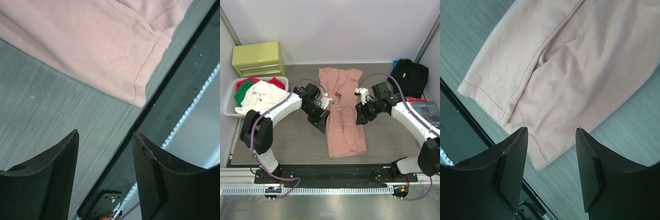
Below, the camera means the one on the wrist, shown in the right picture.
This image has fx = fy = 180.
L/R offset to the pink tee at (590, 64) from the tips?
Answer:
1.9 in right.
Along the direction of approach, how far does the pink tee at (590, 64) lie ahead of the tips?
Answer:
4.4 in.
